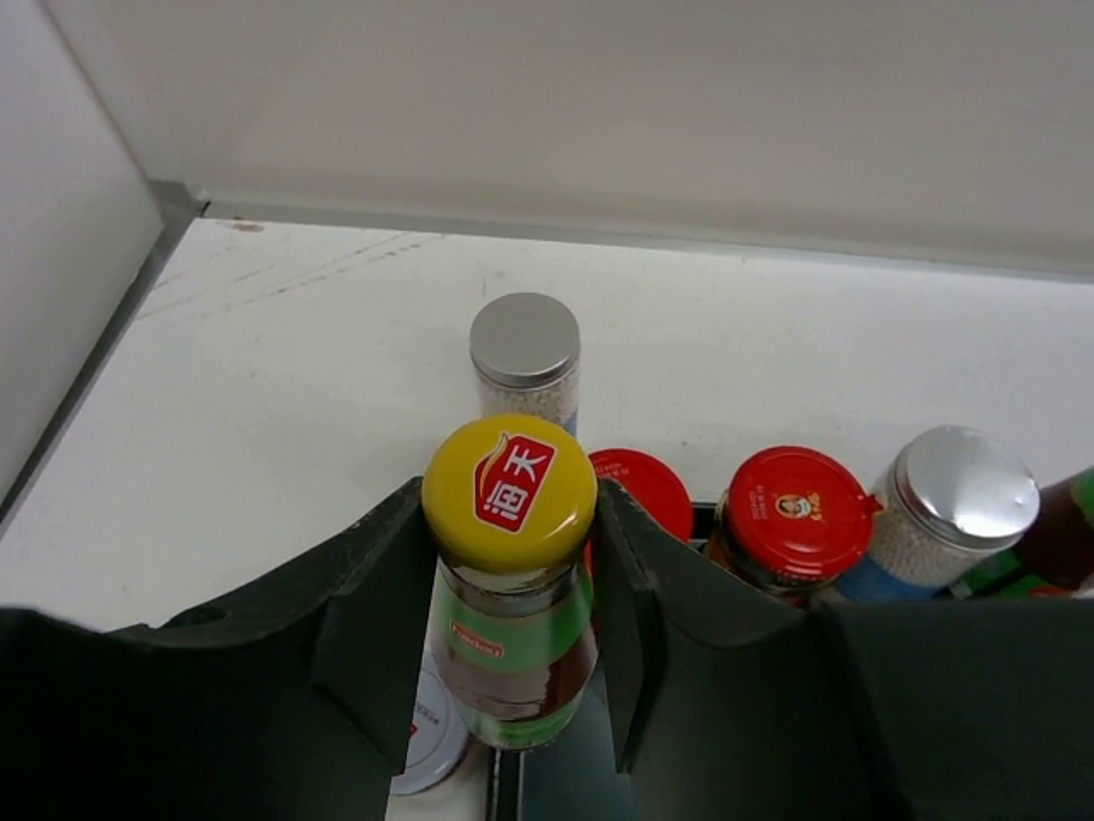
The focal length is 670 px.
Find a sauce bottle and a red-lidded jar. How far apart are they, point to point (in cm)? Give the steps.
Sauce bottle: pixel (510, 483), depth ≈ 12.6 cm
Red-lidded jar: pixel (795, 513), depth ≈ 30.6 cm
Gap in the image plane ≈ 12.9 cm
Depth gap = 30.6 − 12.6 = 18.0 cm
Distance = √(gap in the image plane² + depth gap²) = √(12.9² + 18.0²) = 22.1 cm
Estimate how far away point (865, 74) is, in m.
0.478
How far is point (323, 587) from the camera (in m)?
0.084
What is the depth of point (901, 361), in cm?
52.2
